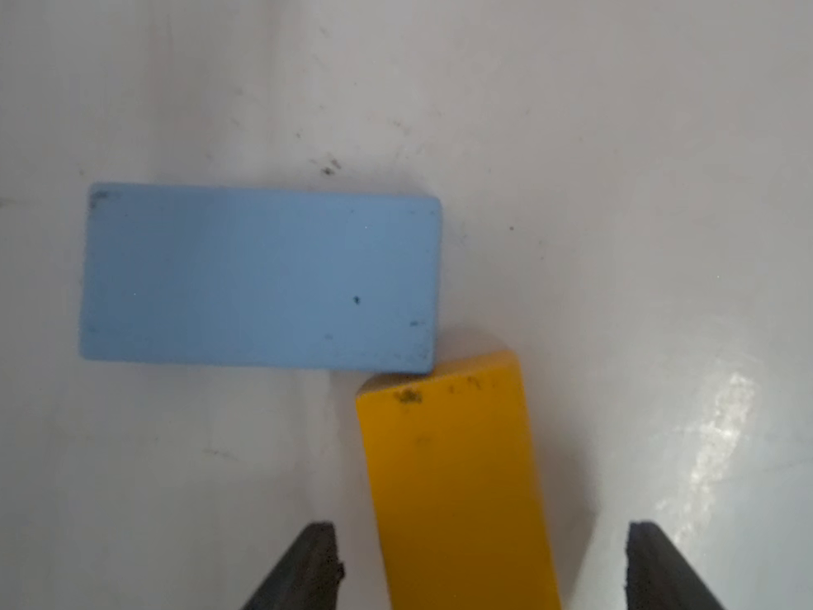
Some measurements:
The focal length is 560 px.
Distance from the end of the fingers to the yellow block at column 450, row 453, please. (in cm) No need to be exact. Digits only. -> 2
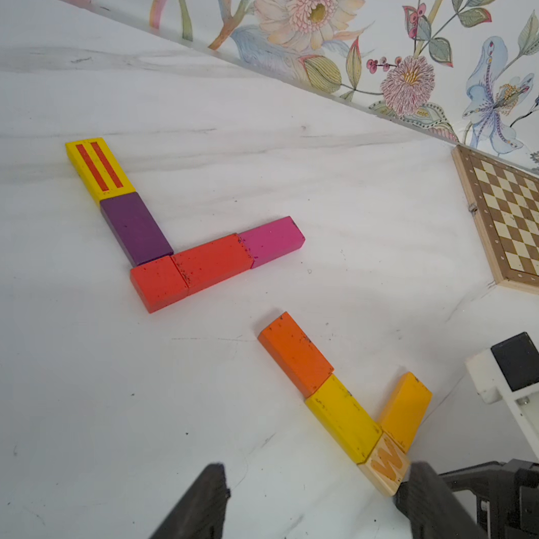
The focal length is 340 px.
Distance from the end of the fingers to the purple block at column 131, row 222, please. (in cm) No need to be exact. Digits only. -> 24
